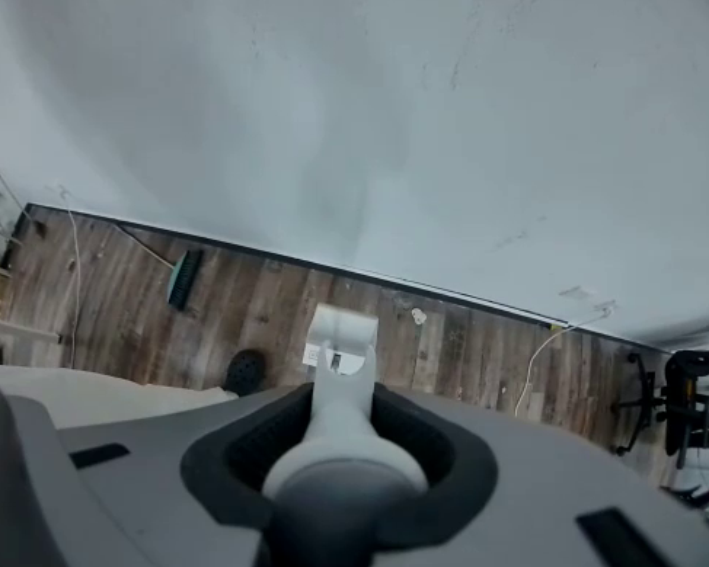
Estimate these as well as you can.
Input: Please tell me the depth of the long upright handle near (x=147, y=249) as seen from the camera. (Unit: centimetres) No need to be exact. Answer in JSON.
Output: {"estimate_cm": 82}
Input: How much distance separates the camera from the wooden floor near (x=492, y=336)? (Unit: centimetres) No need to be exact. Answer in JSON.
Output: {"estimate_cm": 84}
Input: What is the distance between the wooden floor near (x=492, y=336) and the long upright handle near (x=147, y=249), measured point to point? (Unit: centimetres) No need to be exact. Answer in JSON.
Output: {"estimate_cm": 163}
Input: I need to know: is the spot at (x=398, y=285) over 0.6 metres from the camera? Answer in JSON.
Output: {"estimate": true}
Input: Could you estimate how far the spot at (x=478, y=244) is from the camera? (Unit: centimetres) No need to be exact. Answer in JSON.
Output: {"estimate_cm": 47}
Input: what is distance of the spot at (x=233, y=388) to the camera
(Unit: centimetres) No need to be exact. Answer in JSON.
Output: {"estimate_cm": 68}
